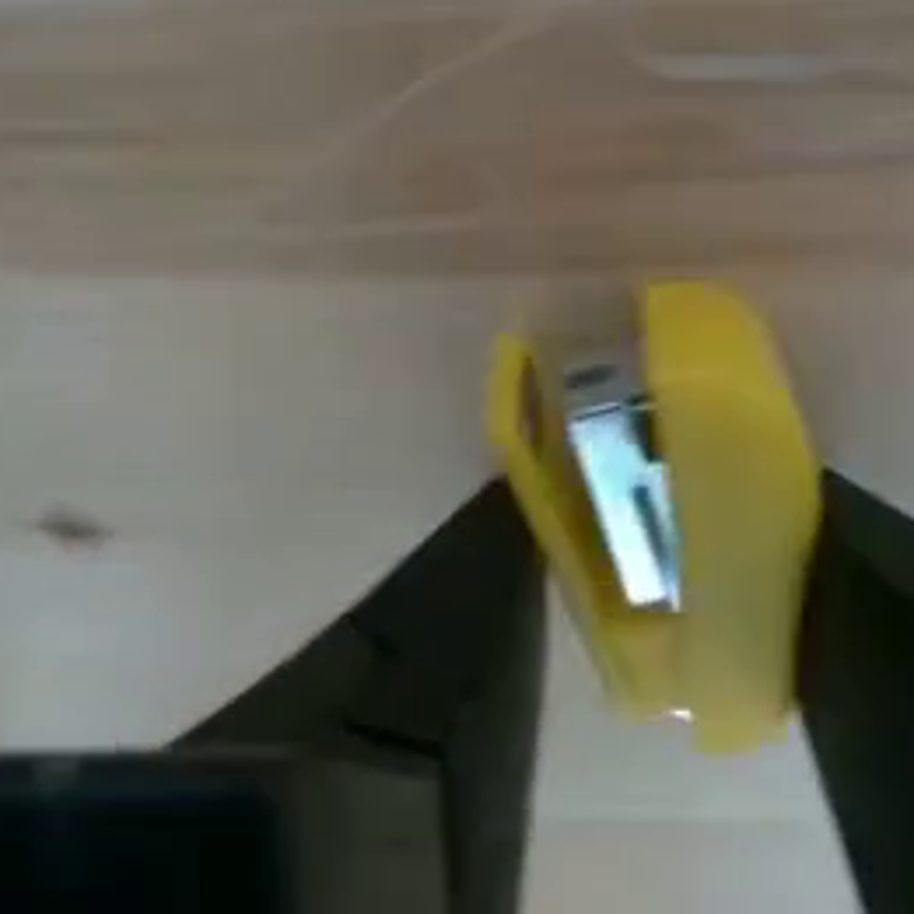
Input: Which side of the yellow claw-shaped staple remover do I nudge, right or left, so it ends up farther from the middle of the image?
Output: Left.
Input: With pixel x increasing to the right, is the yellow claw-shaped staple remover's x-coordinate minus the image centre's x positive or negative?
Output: Positive.
